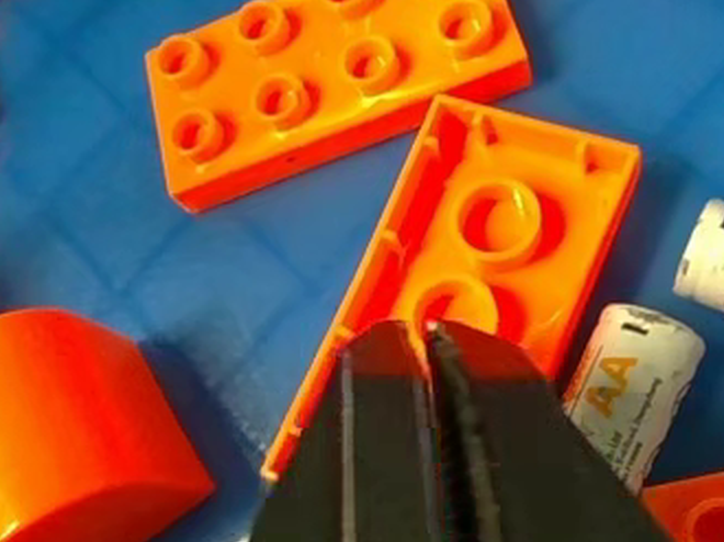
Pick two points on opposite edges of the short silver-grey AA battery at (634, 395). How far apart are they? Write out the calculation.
Physical size: about 1.3 cm
Endpoints: (577, 369), (675, 414)
Size in the image = sqrt((675 - 577)^2 + (414 - 369)^2) = 108 px
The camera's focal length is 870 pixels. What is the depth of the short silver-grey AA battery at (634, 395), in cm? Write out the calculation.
Depth = focal length * physical size / size in the image = 870 * 1.3 / 108 = 10.5 cm
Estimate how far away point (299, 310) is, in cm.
13.9
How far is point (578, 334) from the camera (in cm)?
12.3
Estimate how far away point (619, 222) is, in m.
0.125
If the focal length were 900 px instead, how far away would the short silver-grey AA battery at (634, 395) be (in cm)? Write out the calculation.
Depth = focal length * physical size / size in the image = 900 * 1.3 / 108 = 10.8 cm
